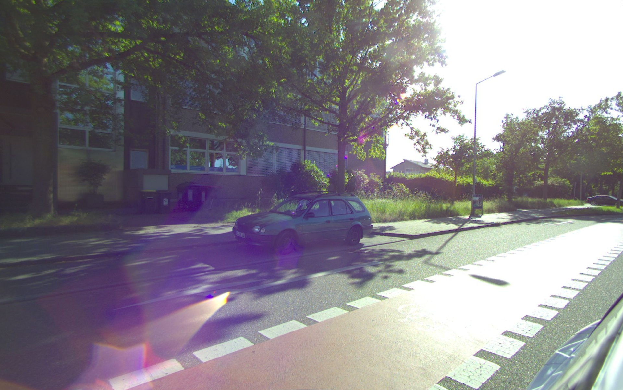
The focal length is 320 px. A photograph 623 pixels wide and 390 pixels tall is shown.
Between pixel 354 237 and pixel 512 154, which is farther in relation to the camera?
pixel 512 154

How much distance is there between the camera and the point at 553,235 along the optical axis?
11765mm

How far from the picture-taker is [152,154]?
18.6 metres

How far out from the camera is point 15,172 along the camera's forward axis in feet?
49.1

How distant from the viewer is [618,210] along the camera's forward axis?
26656 millimetres

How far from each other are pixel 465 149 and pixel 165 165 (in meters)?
20.1

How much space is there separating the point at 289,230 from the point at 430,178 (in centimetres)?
2330

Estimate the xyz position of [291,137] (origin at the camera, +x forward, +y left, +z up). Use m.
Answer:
(24.49, 1.22, 3.91)

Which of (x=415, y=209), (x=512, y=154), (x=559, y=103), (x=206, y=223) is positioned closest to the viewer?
(x=206, y=223)

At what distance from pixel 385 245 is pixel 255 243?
12.8ft

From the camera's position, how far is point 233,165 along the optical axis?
73.1ft

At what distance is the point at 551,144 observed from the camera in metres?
36.8

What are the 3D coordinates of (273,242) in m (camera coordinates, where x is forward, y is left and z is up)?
(7.51, 0.79, -1.15)

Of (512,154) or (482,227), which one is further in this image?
(512,154)

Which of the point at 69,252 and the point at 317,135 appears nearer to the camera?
the point at 69,252

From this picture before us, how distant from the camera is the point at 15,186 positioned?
13.1m

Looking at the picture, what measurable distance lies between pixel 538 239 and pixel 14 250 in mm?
14331

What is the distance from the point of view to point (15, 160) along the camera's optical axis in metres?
15.0

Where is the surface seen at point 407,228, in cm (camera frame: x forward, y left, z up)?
(1213, -378, -136)

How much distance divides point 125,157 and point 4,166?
494 centimetres

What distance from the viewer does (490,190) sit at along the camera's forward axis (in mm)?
34598

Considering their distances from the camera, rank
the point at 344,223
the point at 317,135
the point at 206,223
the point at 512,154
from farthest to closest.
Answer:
the point at 512,154 > the point at 317,135 > the point at 206,223 > the point at 344,223

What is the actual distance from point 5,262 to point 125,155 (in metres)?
13.1
